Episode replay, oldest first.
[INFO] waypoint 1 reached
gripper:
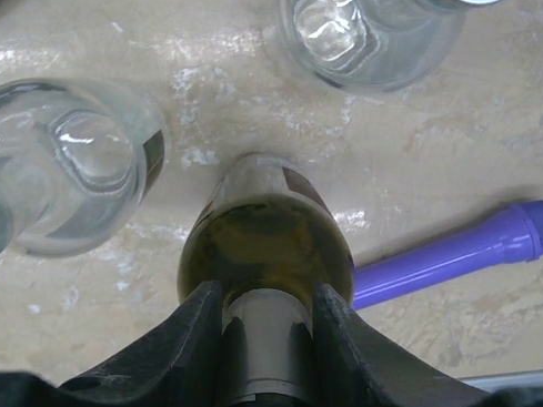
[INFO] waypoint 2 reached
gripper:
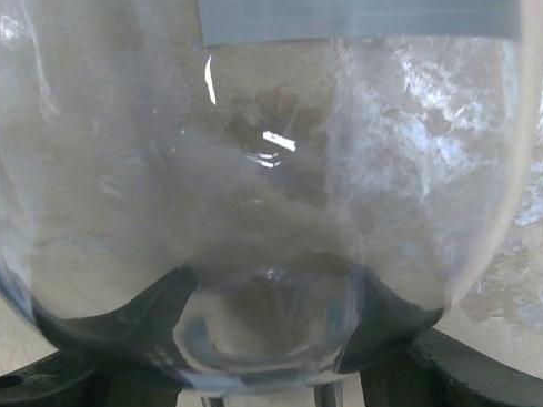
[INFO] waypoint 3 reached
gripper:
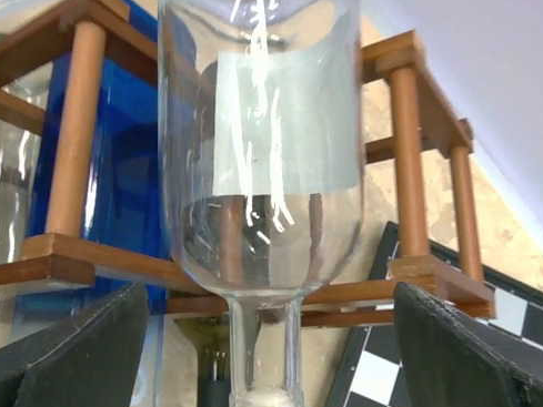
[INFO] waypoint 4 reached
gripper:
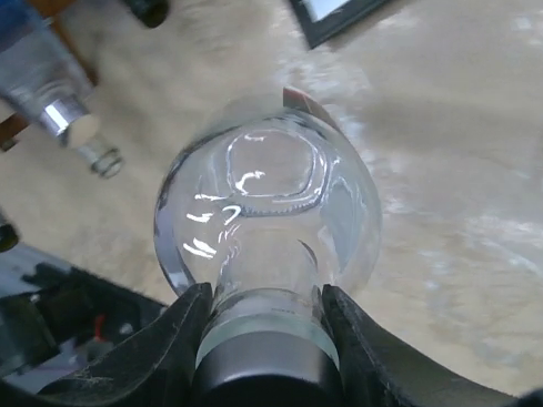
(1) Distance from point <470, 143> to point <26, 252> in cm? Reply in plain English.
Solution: They're about 62.4 cm apart.
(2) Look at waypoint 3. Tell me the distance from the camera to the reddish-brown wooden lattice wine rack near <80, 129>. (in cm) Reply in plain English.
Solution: It's roughly 19.9 cm from the lens.
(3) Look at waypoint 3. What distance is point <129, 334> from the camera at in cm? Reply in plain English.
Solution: 12.4 cm from the camera.
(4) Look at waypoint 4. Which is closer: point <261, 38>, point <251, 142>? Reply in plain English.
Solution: Point <251, 142>, I think.
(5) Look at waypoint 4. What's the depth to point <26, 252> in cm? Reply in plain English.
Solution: About 70.1 cm from the camera.
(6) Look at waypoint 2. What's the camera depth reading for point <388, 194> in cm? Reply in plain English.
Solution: Depth: 13.7 cm.
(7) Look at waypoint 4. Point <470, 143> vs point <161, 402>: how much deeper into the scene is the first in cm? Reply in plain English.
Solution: by 27.5 cm
